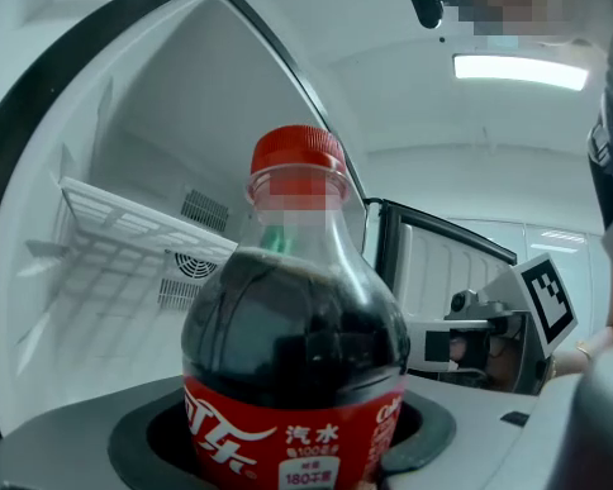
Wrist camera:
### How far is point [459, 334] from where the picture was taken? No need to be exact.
About 96 mm.

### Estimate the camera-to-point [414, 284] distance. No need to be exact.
About 326 mm.

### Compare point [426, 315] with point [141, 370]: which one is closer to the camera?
Point [141, 370].

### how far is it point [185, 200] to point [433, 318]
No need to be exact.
About 483 mm.

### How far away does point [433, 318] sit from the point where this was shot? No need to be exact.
About 317 mm.

